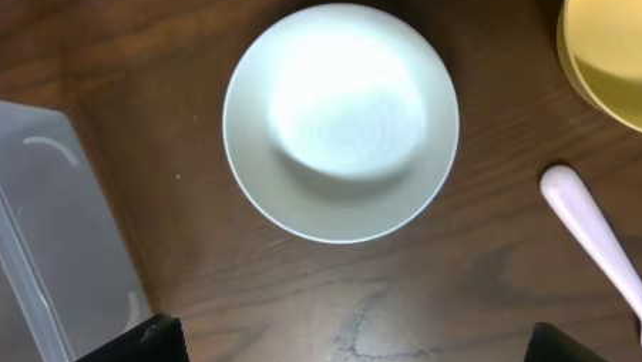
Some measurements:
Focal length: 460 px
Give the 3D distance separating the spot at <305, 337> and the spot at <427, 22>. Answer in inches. Roughly 8.2 inches.
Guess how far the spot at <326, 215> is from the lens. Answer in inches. Roughly 10.4 inches.
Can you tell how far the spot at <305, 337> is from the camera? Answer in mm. Roughly 297 millimeters.
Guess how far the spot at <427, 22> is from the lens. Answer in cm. Roughly 26.6 centimeters.
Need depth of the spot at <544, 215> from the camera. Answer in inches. Roughly 10.5 inches.
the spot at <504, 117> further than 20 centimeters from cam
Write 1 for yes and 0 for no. 1
